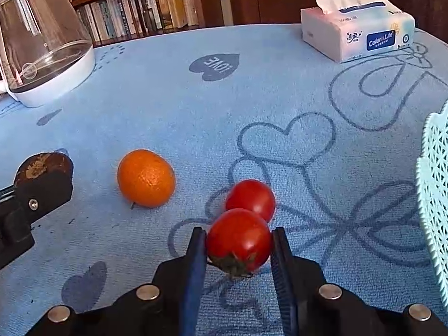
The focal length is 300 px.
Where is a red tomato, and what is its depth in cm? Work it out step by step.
Location: (253, 195)
Endpoints: (229, 191), (275, 205)
Size in the image = sqrt((275 - 229)^2 + (205 - 191)^2) = 48 px
Real size: about 2.7 cm
Depth = focal length * real size / size in the image = 300 * 2.7 / 48 = 16.9 cm
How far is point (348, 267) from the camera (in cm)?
14.2
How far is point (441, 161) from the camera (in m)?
0.144
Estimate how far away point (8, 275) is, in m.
0.158
